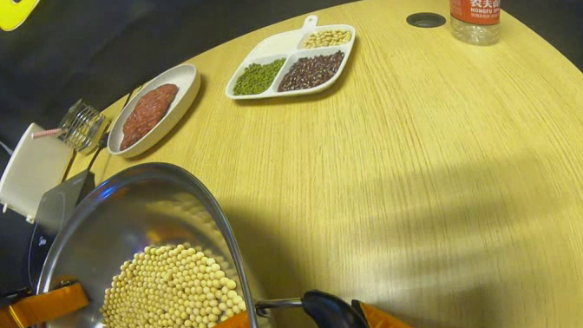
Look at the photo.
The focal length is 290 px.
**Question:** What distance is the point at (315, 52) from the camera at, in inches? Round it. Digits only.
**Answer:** 13

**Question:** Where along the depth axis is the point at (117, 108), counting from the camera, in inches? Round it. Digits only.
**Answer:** 24

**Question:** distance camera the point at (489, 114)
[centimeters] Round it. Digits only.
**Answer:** 19

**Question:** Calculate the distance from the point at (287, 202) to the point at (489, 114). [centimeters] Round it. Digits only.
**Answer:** 20

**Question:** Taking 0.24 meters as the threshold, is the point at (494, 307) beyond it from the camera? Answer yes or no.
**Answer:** no

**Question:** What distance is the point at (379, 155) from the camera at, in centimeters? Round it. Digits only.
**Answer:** 21

